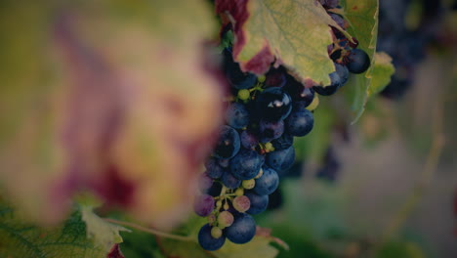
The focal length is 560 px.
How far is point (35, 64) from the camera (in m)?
0.159
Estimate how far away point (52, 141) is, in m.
0.160
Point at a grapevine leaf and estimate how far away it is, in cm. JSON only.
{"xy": [101, 229], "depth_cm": 20.5}
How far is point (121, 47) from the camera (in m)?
0.162
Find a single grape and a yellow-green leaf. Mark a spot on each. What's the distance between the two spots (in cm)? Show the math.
Single grape: at (273, 105), depth ≈ 21.8 cm
Yellow-green leaf: at (381, 73), depth ≈ 27.4 cm
Gap in the image plane ≈ 6.0 cm
Depth gap = 27.4 − 21.8 = 5.6 cm
Distance = √(gap in the image plane² + depth gap²) = √(6.0² + 5.6²) = 8.2 cm
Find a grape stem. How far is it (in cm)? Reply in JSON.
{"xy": [150, 230], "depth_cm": 25.9}
